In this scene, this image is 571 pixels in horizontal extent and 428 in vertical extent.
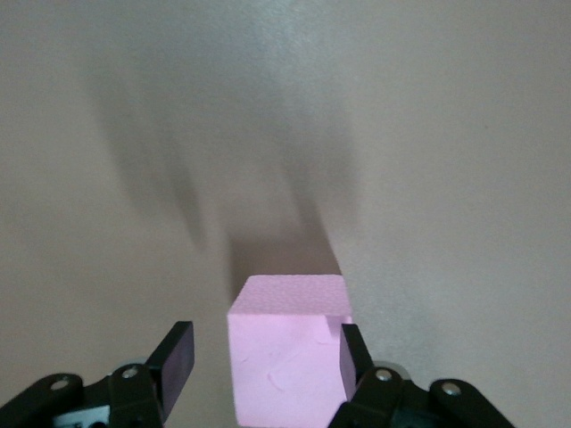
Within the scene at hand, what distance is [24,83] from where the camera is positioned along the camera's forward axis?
21.4 centimetres

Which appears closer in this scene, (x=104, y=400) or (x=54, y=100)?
(x=104, y=400)

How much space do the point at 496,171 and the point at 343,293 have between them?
0.383 feet

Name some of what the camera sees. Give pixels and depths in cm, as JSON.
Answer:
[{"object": "pink block", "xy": [288, 347], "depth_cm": 17.4}]

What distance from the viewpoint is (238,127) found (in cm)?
21.0

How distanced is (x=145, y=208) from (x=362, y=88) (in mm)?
153

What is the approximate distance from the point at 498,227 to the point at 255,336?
6.24 inches

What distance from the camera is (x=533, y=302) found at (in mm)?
216

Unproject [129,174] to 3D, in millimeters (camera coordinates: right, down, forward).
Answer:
(-101, -28, 219)

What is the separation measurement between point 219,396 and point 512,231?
223 millimetres

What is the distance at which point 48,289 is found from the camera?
0.237m

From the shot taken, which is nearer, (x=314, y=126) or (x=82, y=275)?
(x=314, y=126)

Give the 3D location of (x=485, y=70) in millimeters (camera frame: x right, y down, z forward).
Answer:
(113, -84, 195)

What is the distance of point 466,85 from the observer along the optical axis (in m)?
0.197

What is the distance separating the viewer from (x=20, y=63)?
21.2 centimetres

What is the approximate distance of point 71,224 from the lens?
22.8 centimetres

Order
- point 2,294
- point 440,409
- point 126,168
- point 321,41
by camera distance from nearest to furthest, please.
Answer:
point 440,409 < point 321,41 < point 126,168 < point 2,294

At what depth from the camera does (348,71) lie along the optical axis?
200 millimetres
